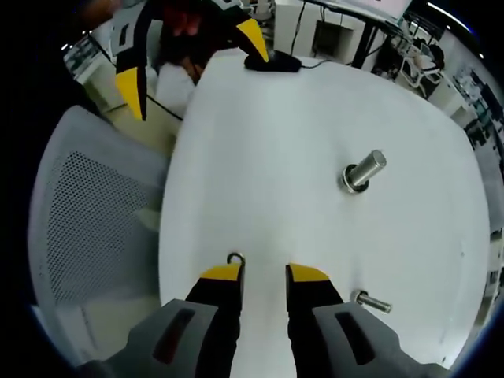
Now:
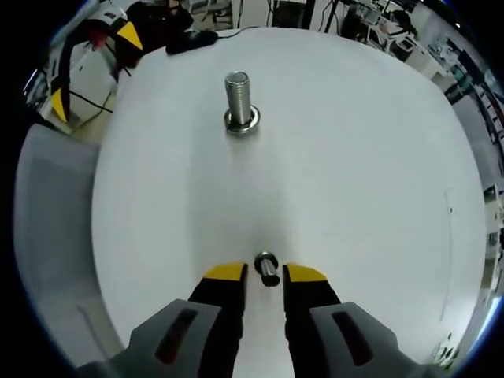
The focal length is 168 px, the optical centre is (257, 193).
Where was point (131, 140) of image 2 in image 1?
[225, 165]
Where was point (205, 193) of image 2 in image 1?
[322, 242]
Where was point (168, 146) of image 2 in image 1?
[282, 187]
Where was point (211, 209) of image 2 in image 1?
[326, 256]
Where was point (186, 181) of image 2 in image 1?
[304, 229]
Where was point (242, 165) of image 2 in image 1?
[350, 221]
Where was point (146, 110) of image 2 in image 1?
[241, 133]
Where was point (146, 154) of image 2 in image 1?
[253, 190]
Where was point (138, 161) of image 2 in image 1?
[242, 195]
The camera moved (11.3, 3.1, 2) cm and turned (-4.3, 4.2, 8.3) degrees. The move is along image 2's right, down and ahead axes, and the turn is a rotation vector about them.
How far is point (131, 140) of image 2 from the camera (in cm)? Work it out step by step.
Match in image 1: (225, 165)
Lens distortion: too large to triangulate
Depth ≈ 17.0 cm
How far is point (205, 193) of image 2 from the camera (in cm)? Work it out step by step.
Match in image 1: (322, 242)
Lens distortion: too large to triangulate
Depth ≈ 15.4 cm
